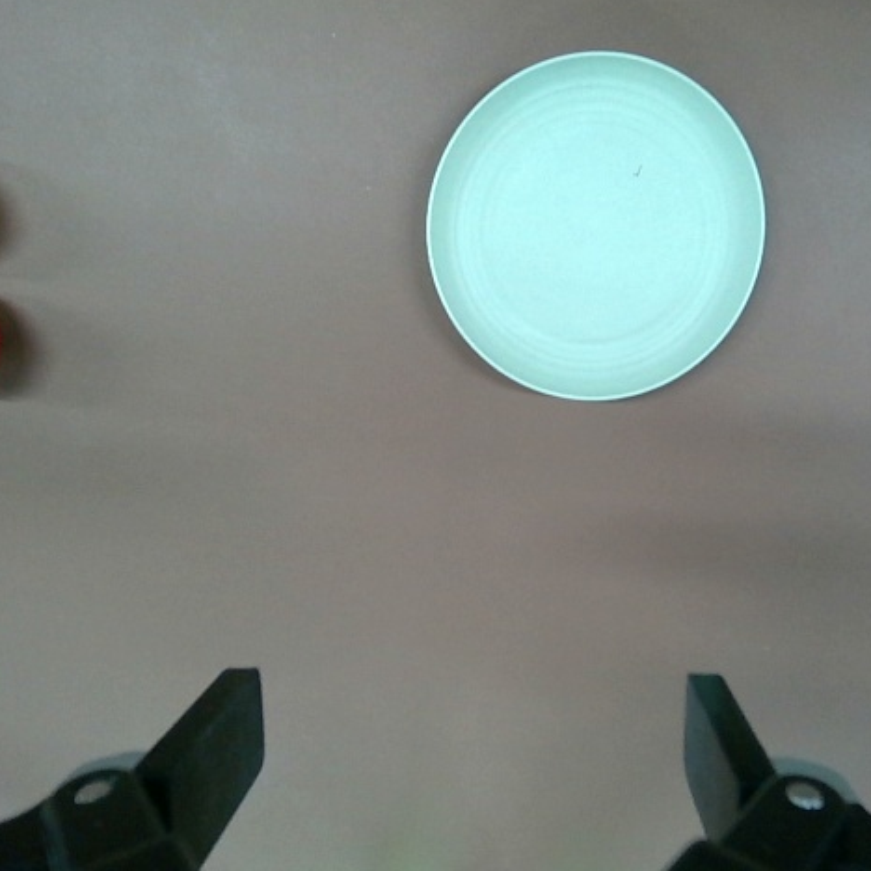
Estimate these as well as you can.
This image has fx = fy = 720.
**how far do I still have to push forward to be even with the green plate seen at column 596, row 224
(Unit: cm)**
35.4 centimeters

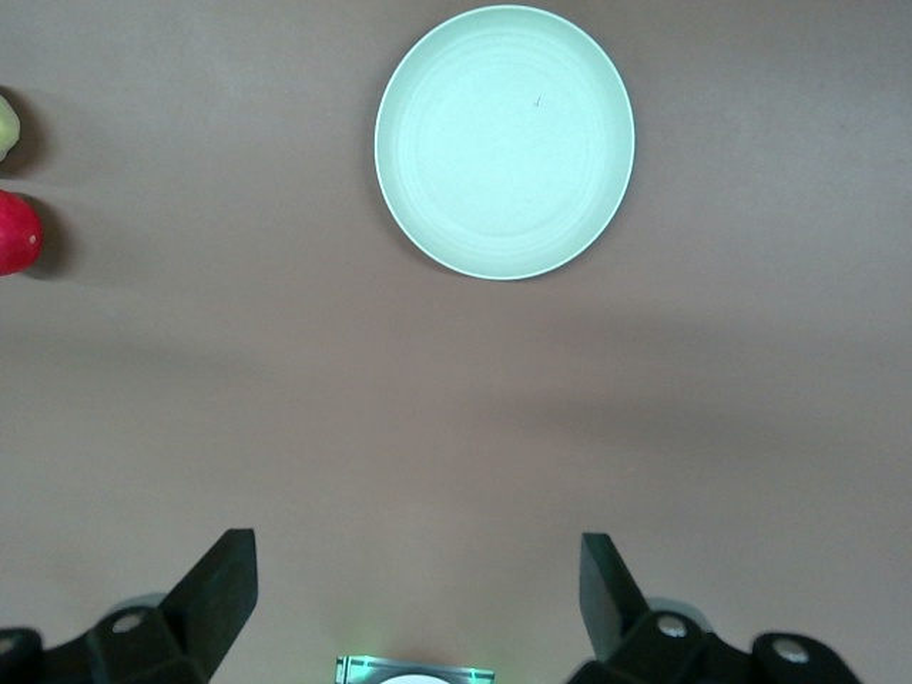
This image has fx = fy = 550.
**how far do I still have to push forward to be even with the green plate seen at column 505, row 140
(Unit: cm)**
35.4 centimeters

